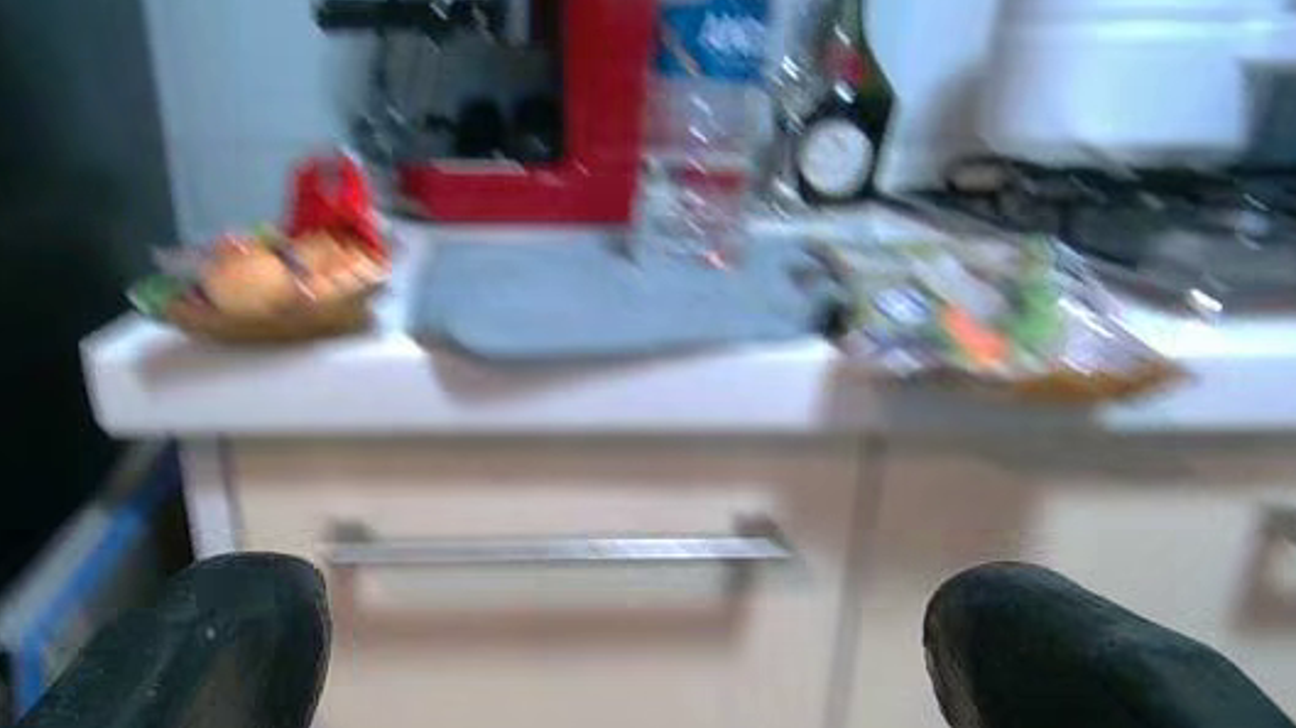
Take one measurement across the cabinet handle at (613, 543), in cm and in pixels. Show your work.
Actual size ~ 22.6 cm
Opposite edges: (326, 545), (787, 543)
Apparent size = sqrt((787 - 326)**2 + (545 - 543)**2) = 461 px
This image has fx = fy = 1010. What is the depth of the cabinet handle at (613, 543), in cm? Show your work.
Depth = focal length * actual size / apparent size = 1010 * 22.6 / 461 = 49.5 cm
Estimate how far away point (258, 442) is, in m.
0.462
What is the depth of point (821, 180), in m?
0.768
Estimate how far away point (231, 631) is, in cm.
7.9
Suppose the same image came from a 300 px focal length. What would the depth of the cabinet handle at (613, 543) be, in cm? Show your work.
Depth = focal length * actual size / apparent size = 300 * 22.6 / 461 = 14.7 cm
